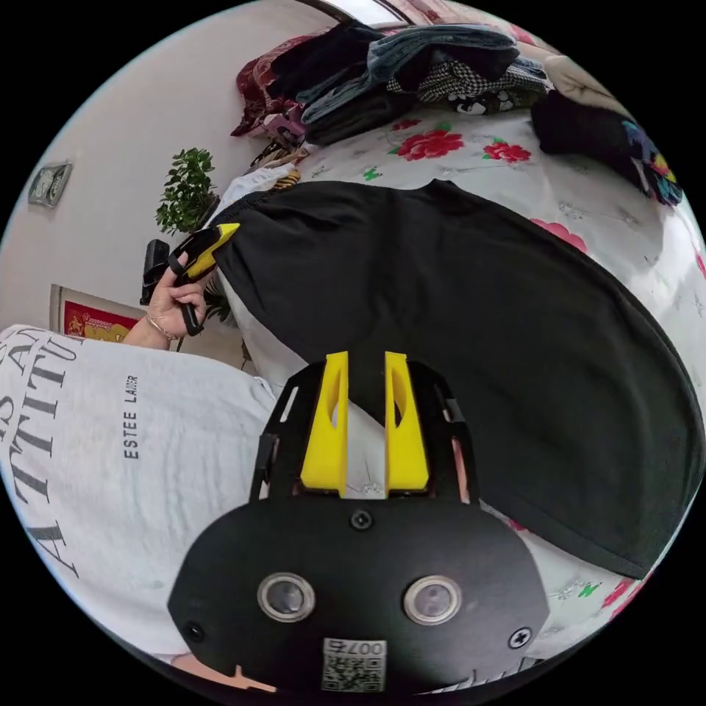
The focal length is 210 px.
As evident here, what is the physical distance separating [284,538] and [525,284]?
328 millimetres

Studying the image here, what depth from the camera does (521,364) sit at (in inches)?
7.84

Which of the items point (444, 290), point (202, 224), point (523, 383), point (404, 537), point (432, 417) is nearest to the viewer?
point (404, 537)

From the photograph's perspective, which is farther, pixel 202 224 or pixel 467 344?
pixel 202 224

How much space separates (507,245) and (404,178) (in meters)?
0.28

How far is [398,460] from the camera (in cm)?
6.5

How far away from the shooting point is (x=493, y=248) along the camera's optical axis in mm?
232

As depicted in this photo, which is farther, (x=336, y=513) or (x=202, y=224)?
(x=202, y=224)

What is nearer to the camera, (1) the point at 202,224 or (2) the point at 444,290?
(2) the point at 444,290

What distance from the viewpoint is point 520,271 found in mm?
211

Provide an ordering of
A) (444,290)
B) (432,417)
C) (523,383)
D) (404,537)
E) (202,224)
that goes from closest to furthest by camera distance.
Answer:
1. (404,537)
2. (432,417)
3. (523,383)
4. (444,290)
5. (202,224)

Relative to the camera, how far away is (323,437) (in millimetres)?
74

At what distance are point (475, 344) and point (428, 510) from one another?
9.22 inches

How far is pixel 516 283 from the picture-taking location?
0.695 feet

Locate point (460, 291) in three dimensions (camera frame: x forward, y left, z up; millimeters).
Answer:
(247, -142, 90)

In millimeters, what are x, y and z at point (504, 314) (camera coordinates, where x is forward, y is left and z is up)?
(217, -191, 56)

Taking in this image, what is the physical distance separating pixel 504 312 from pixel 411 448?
0.24 m

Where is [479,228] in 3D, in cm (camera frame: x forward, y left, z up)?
(24.5, -19.4, 20.0)

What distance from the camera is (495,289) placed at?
0.23m

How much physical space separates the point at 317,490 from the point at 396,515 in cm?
2.7

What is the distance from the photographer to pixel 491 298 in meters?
0.23

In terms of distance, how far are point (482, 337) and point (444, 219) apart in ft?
0.66

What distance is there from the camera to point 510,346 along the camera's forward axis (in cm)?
20.9
